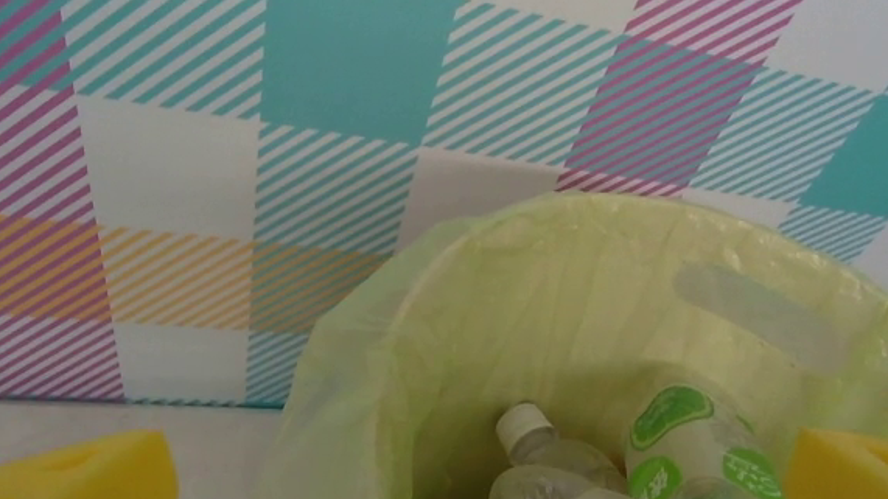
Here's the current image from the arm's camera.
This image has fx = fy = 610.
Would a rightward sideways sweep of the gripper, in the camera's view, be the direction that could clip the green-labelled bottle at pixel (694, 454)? Yes.
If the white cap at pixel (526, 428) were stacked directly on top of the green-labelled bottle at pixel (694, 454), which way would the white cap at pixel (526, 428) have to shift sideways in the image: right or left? Right.
